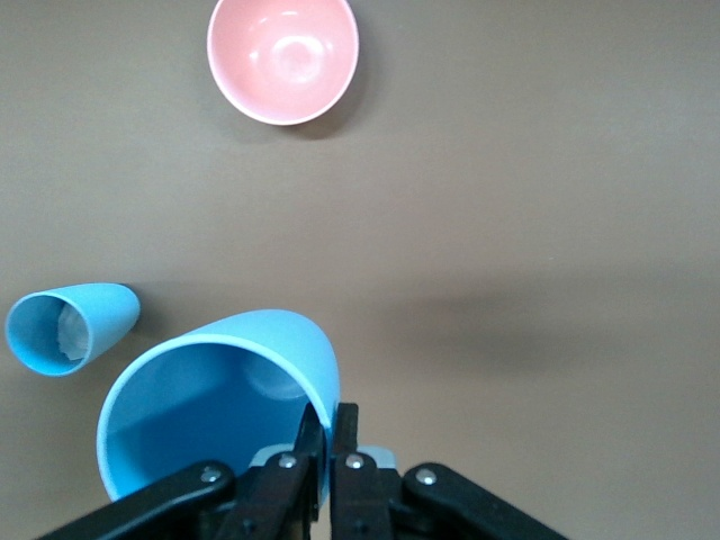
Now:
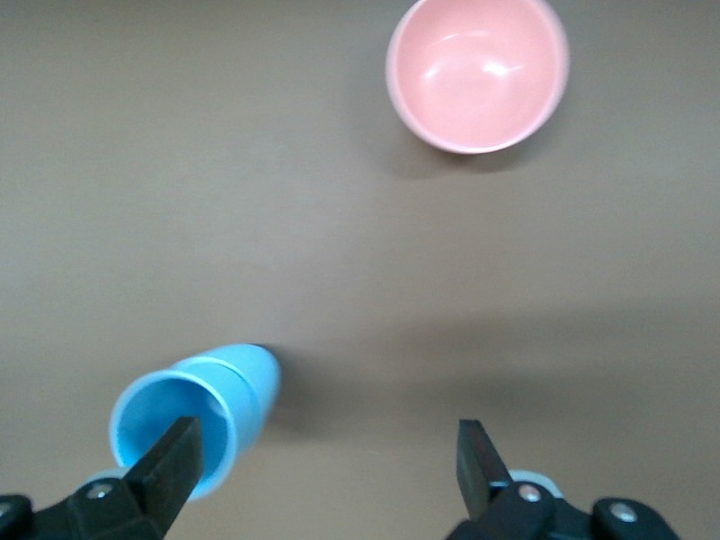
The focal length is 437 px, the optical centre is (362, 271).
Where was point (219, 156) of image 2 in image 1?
[79, 117]
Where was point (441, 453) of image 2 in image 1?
hidden
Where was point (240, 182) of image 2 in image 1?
[99, 141]
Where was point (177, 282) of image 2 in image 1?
[49, 228]
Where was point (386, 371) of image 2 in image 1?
[229, 308]
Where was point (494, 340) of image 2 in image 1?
[318, 285]
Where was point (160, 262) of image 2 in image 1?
[32, 210]
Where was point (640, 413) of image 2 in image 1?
[438, 348]
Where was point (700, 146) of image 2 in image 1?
[495, 123]
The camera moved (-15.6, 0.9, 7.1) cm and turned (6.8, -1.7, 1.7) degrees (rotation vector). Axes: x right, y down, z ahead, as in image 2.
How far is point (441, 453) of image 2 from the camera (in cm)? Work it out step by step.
Same point in image 1: hidden, so can't triangulate
Depth by eye ≈ 41.2 cm
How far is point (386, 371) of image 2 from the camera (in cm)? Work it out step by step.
Same point in image 1: (229, 308)
Lens distortion: small
With the camera's turn undone = (229, 308) rotated by (-6.8, 1.7, -1.7) degrees = (243, 364)
Parallax in x = 243 − 386 = -143 px
Pixels from centre = 243 − 362 = -119 px
Depth = (focal length × move right − pixels from centre × move ahead) ÷ parallax = (437 × (-15.6) − (-119) × 7.1) ÷ (-143) = (-6817.2 − (-844.9)) ÷ (-143) = -5972.3 ÷ (-143) = 41.8 cm
